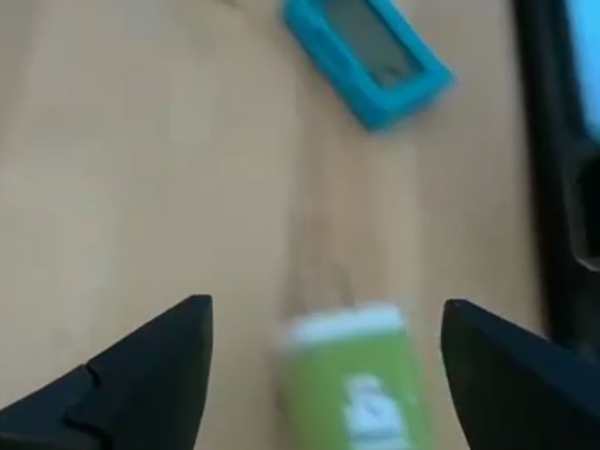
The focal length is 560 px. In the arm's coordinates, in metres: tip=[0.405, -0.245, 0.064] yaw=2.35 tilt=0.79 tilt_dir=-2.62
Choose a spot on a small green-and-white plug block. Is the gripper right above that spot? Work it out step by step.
Small green-and-white plug block: at (353, 397)
Where the gripper would land: (252, 372)
Gap right in the image: about 0.020 m
Gap up in the image: about -0.010 m
Image right, in the arm's axes = (cos(yaw), sin(yaw)) = (cos(2.35), sin(2.35)) = (-0.703, 0.711)
Image up, in the arm's axes = (-sin(yaw), cos(yaw)) = (-0.711, -0.703)
Move = gap right * image right + gap up * image up = 0.020 * (-0.703, 0.711) + (-0.010) * (-0.711, -0.703) = (-0.007, 0.021) m
Target = tip + move = (0.405, -0.245) + (-0.007, 0.021) = (0.398, -0.224) m
Distance to move = sqrt((-0.007)^2 + 0.021^2) = 0.022 m
Lined up (within 0.02 m)? 0.022 >= 0.02, so no
